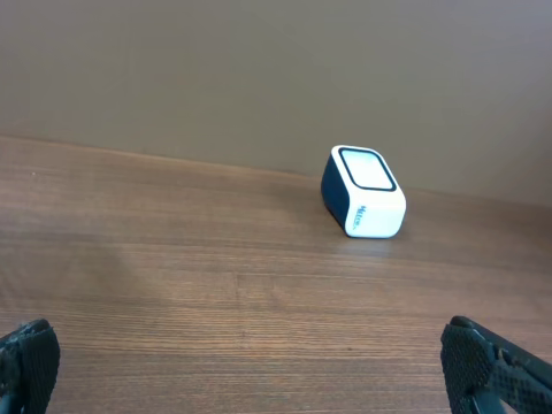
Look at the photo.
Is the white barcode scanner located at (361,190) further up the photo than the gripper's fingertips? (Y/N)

Y

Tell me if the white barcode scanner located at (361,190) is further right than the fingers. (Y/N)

Y

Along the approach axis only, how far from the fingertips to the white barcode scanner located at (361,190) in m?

0.384

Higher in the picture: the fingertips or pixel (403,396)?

the fingertips

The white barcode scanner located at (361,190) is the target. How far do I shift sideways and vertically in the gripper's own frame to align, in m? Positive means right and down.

[0.145, 0.124]

